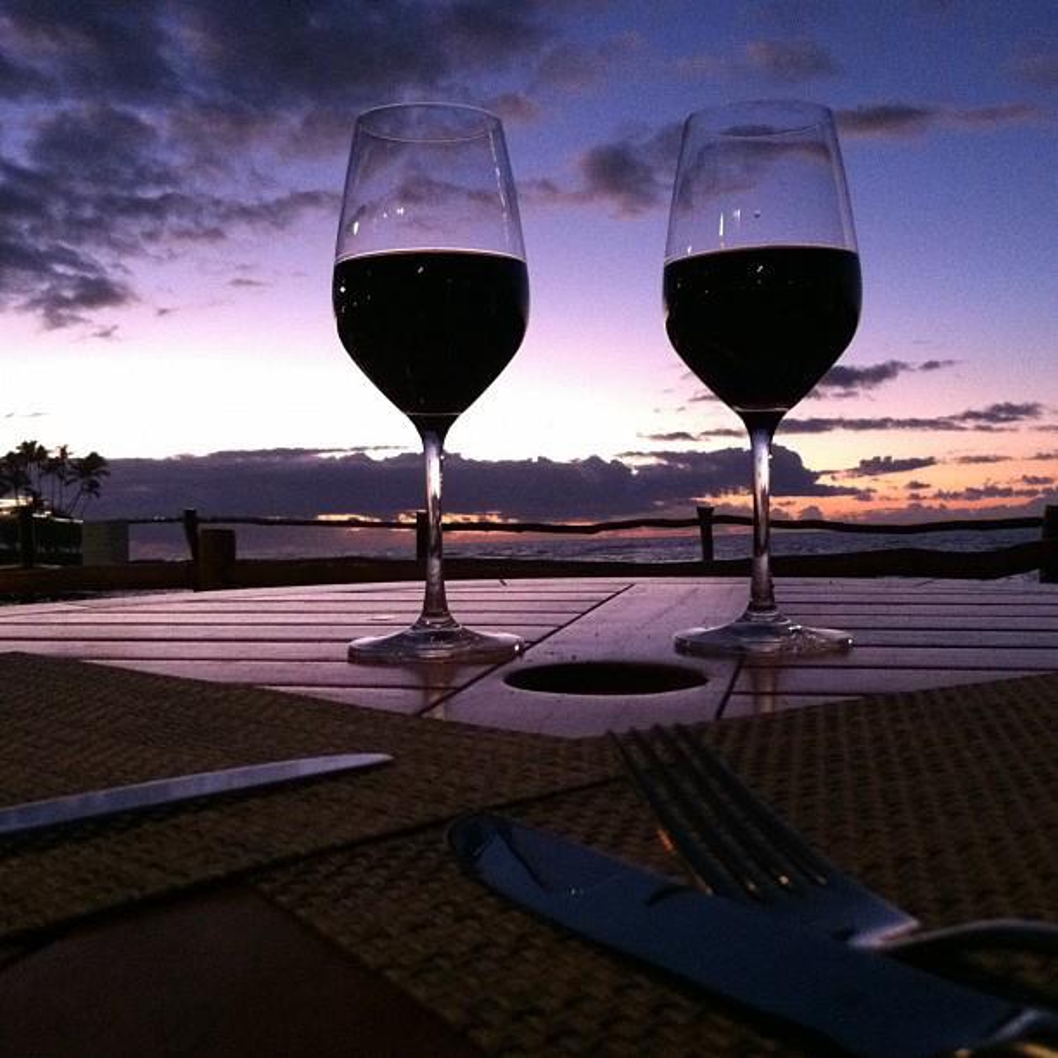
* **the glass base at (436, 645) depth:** 62.7cm.
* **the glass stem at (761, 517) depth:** 67.3cm.
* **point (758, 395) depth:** 70.4cm.
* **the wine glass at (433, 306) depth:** 66.6cm.
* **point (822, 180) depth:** 66.9cm.
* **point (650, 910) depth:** 36.1cm.
